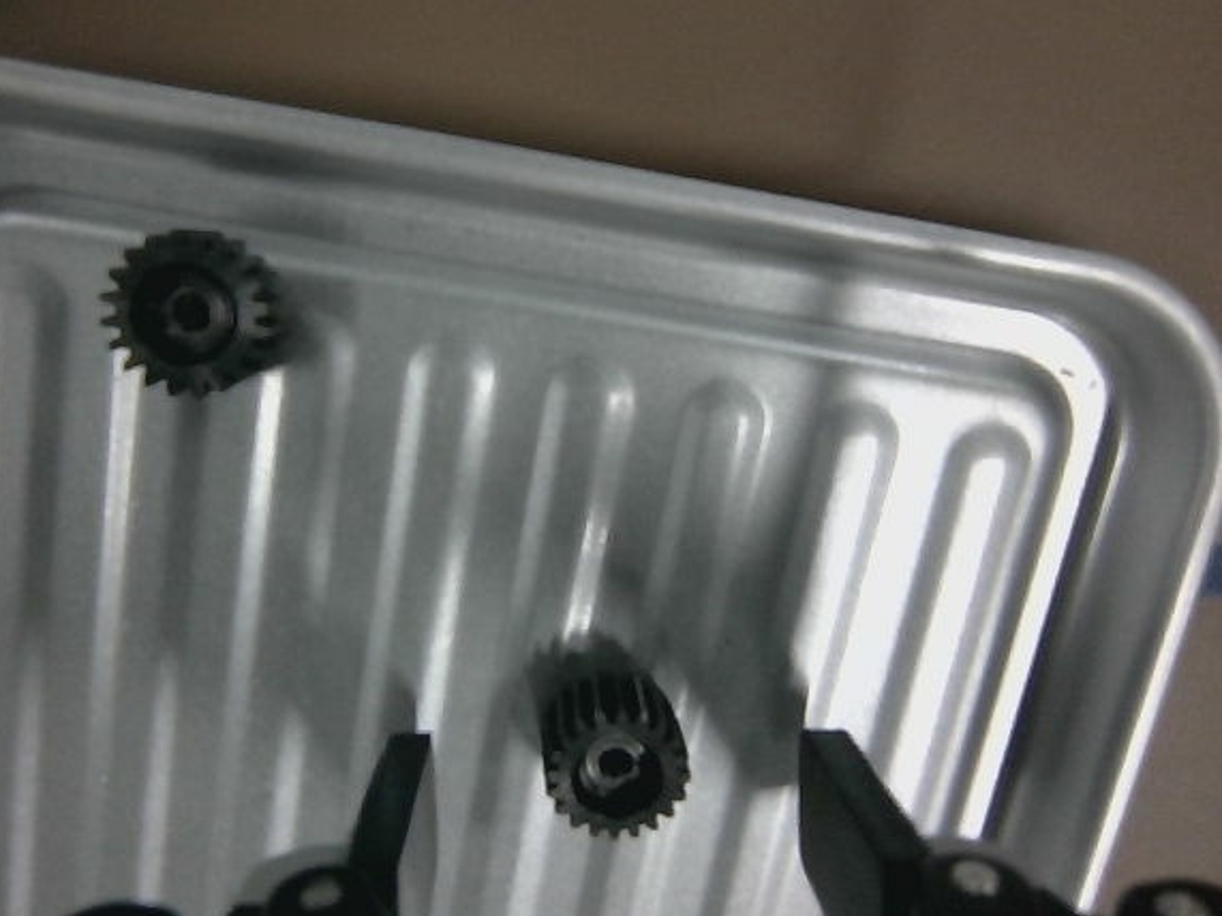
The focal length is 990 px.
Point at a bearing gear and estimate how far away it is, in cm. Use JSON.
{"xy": [197, 317], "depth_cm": 12.9}
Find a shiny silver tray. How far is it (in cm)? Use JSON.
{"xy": [872, 474], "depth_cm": 14.8}
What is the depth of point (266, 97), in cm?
13.7
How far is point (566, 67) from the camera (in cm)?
13.7
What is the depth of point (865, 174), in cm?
14.2
